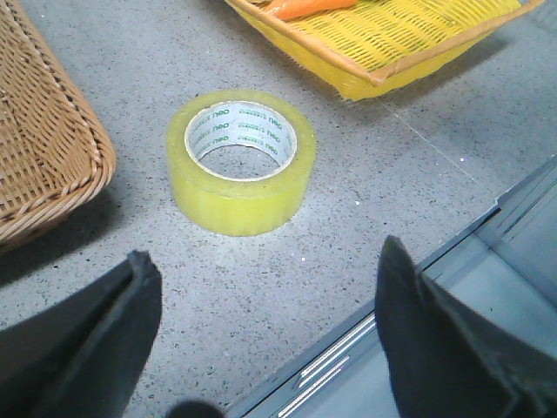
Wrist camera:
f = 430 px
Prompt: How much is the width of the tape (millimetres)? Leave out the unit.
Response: 101

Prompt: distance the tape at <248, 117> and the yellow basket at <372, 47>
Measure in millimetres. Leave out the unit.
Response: 196

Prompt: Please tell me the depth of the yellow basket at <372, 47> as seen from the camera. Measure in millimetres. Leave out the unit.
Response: 465

